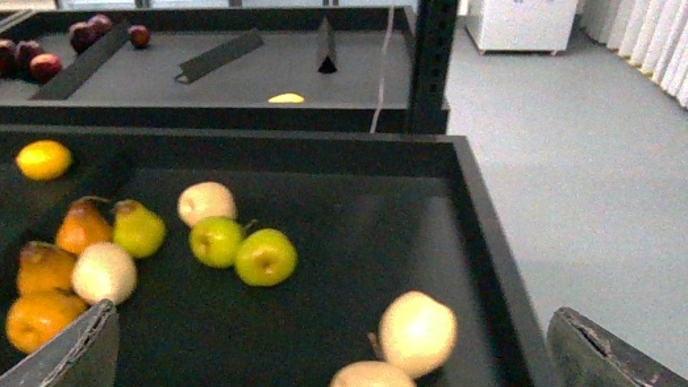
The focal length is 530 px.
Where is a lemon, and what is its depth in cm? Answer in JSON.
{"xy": [42, 159], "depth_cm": 90.4}
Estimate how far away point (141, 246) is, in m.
0.732
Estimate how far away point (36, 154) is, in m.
0.905
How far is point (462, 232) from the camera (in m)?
0.776
